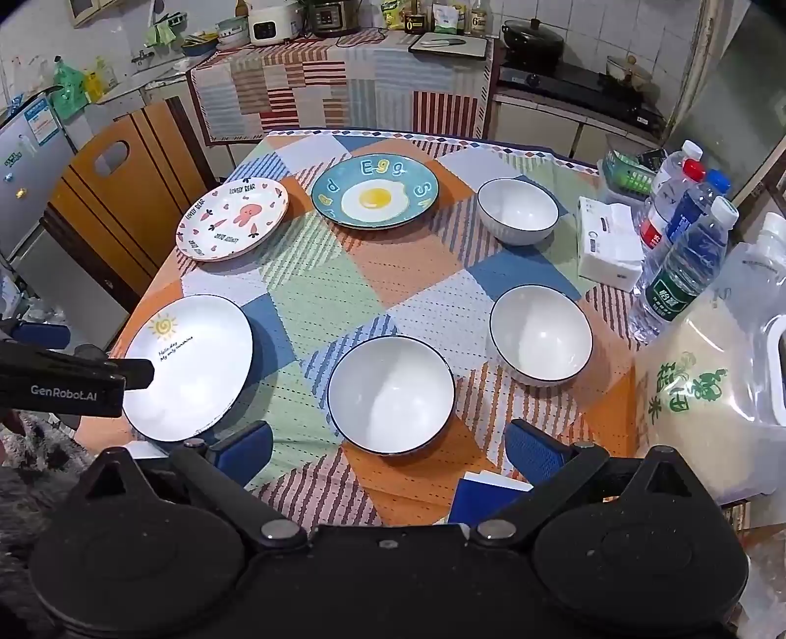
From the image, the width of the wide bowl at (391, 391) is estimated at 12 centimetres.
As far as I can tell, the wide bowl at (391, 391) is 39 centimetres from the camera.
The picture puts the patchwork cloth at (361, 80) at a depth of 117 centimetres.
